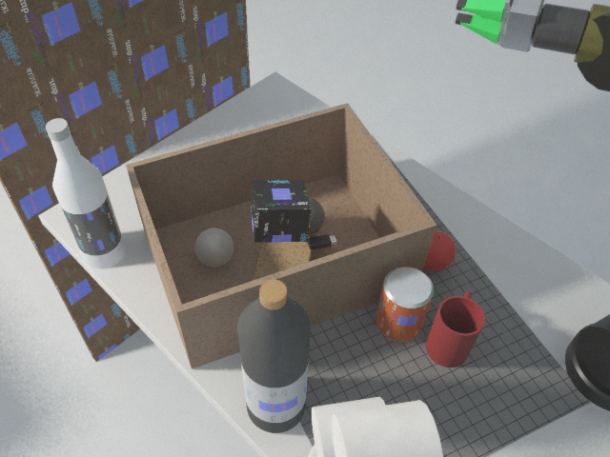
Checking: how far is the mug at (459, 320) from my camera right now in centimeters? 97 centimeters
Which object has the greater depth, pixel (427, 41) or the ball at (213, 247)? Pixel (427, 41)
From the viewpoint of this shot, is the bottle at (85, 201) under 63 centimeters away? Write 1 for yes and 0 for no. 0
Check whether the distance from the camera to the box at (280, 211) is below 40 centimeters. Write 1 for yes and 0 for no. 0
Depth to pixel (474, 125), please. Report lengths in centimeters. 244 centimeters
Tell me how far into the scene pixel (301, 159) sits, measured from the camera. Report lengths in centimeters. 114 centimeters
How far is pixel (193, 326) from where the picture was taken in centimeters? 86 centimeters
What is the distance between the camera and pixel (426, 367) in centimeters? 97 centimeters
